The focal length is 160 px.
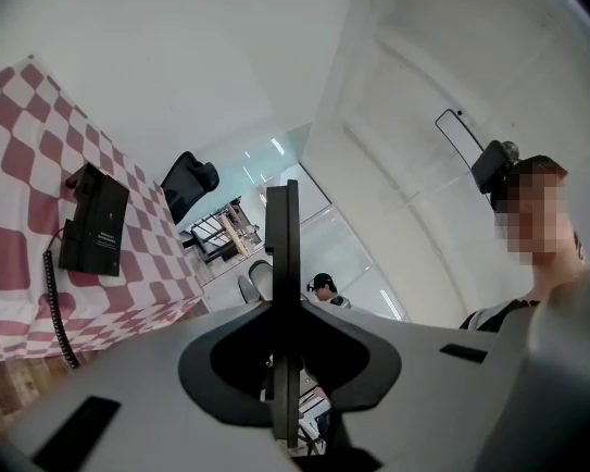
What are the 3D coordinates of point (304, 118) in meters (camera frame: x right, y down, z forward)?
(0.129, -1.350, 1.622)

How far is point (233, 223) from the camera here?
9.741 ft

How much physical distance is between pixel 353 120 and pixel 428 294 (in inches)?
121.79

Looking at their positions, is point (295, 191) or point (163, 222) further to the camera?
point (163, 222)

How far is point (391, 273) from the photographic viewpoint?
91.22 inches

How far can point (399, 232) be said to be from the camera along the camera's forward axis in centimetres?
239.0

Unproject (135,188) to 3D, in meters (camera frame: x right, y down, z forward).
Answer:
(-0.577, -0.162, 0.429)

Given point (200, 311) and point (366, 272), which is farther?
point (366, 272)

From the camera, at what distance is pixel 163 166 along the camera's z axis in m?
1.114

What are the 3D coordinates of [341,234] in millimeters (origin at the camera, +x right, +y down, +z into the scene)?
(691, -19, 2403)

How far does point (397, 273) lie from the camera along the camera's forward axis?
2.317 meters

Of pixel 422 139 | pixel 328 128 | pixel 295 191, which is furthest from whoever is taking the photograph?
pixel 328 128

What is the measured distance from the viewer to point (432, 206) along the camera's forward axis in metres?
1.998

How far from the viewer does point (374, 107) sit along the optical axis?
6.015ft

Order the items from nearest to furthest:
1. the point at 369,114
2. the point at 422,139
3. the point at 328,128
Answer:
1. the point at 422,139
2. the point at 369,114
3. the point at 328,128

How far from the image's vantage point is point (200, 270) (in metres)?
2.882

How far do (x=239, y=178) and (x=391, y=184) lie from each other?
2362 millimetres

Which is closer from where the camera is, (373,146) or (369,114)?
(369,114)

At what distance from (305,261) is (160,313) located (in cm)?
201.0

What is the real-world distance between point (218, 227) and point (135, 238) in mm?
3074

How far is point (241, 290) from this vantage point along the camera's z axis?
1436 millimetres

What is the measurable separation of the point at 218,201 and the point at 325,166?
1.719 meters

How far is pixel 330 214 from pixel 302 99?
5.141ft
